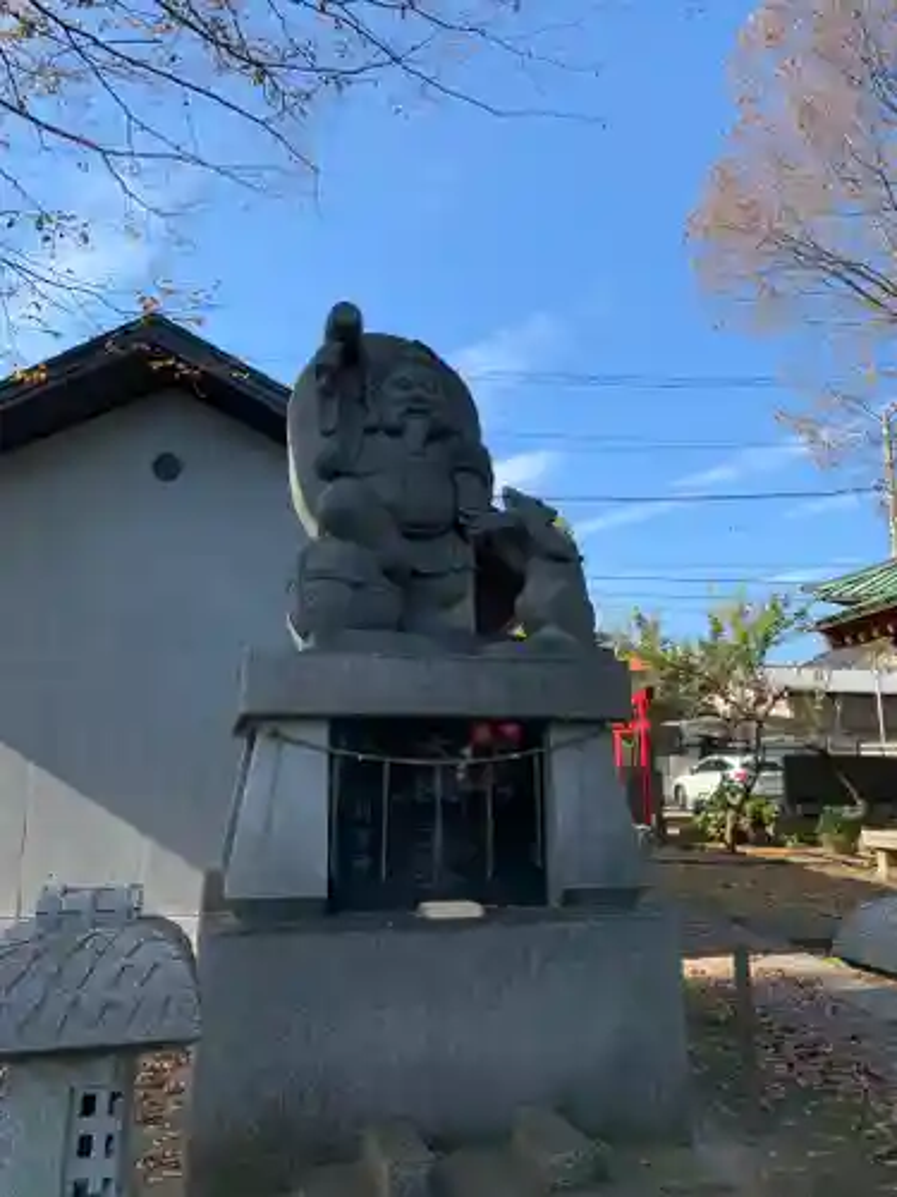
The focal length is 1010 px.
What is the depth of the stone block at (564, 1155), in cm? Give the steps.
Endpoints: (514, 1118), (604, 1181)
Actual size ~ 35.8 cm
Size in the image = sqrt((604 - 514)**2 + (1181 - 1118)**2) = 110 px
Depth = focal length * actual size / size in the image = 1010 * 35.8 / 110 = 328.7 cm
